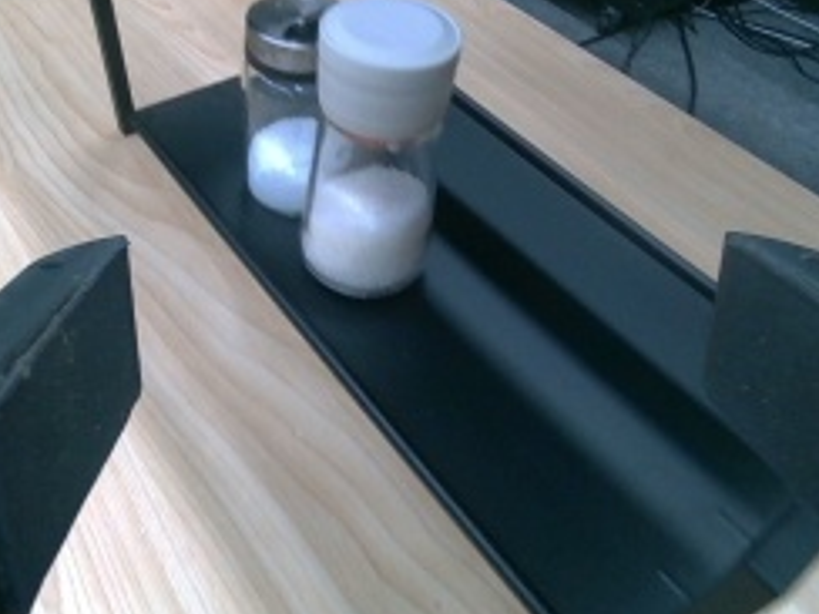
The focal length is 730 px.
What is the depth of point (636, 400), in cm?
33.4
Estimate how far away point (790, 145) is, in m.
1.595
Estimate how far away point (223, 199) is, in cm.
40.7
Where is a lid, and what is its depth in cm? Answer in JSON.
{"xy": [283, 15], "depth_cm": 34.8}
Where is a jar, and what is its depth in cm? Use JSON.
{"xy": [387, 41], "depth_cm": 27.8}
